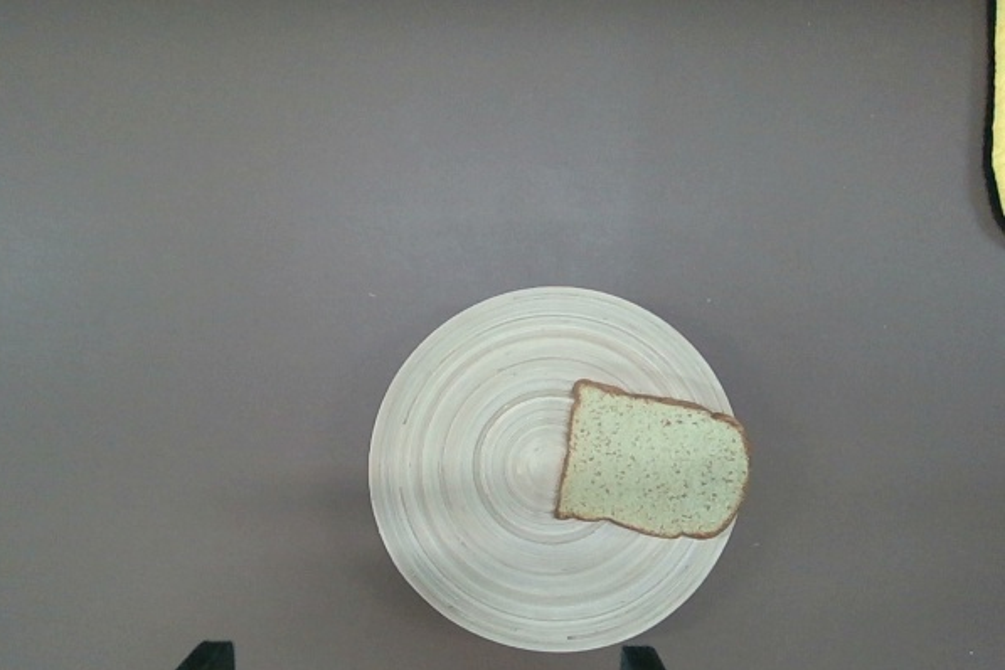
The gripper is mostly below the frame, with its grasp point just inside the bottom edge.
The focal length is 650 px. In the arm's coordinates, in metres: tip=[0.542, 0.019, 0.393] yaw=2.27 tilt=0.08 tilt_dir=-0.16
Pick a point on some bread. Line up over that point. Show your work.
Bread: pixel (659, 467)
Where the gripper would land: (486, 422)
Offset right in the picture ≈ 0.136 m
Offset up in the picture ≈ -0.033 m
Picture right, in the arm's axes = (cos(yaw), sin(yaw)) = (cos(2.27), sin(2.27)) = (-0.644, 0.765)
Picture up, in the arm's axes = (-sin(yaw), cos(yaw)) = (-0.765, -0.644)
Move = offset right × picture right + offset up × picture up = 0.136 × (-0.644, 0.765) + (-0.033) × (-0.765, -0.644) = (-0.062, 0.125) m
Goal = tip + move = (0.542, 0.019) + (-0.062, 0.125) = (0.480, 0.144) m
Length of the move = √((-0.062)² + 0.125²) = 0.140 m
Lined up before moving (within 0.02 m)? 0.140 ≥ 0.02, so no
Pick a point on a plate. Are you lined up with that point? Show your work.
Plate: pixel (468, 445)
Where the gripper would land: (486, 422)
Offset right in the picture ≈ -0.015 m
Offset up in the picture ≈ -0.020 m
Picture right, in the arm's axes = (cos(yaw), sin(yaw)) = (cos(2.27), sin(2.27)) = (-0.644, 0.765)
Picture up, in the arm's axes = (-sin(yaw), cos(yaw)) = (-0.765, -0.644)
Move = offset right × picture right + offset up × picture up = -0.015 × (-0.644, 0.765) + (-0.020) × (-0.765, -0.644) = (0.025, 0.001) m
Goal = tip + move = (0.542, 0.019) + (0.025, 0.001) = (0.567, 0.020) m
Length of the move = √(0.025² + 0.001²) = 0.025 m
Lined up (within 0.02 m)? 0.025 ≥ 0.02, so no
